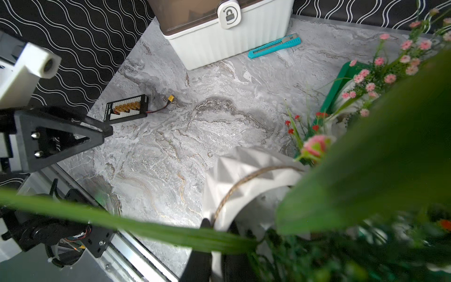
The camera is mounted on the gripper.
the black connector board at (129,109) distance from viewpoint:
48.0 centimeters
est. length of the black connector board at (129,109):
14.3 centimeters
